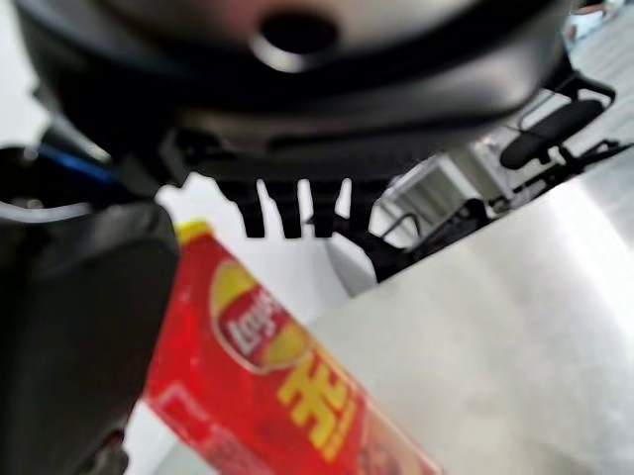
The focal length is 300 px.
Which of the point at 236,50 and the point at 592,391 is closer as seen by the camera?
the point at 236,50

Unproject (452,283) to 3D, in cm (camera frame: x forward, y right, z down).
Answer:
(33.3, 15.2, 4.0)

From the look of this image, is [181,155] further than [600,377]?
No

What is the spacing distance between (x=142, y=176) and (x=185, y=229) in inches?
2.17

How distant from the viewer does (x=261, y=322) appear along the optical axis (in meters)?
0.110

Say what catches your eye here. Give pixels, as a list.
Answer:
- red can (276, 395)

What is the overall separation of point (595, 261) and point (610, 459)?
128 millimetres

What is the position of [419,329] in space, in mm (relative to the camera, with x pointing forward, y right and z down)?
(321, 112, 87)

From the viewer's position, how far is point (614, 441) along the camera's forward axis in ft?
0.392

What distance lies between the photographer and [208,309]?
103 mm

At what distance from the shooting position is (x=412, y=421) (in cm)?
22.7

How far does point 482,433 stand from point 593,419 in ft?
0.190

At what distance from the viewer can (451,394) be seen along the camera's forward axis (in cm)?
21.5

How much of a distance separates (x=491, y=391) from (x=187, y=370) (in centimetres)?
18.7

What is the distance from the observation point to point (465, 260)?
0.347 meters

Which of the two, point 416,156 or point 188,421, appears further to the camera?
point 188,421

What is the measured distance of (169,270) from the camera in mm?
70

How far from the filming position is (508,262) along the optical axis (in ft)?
0.900
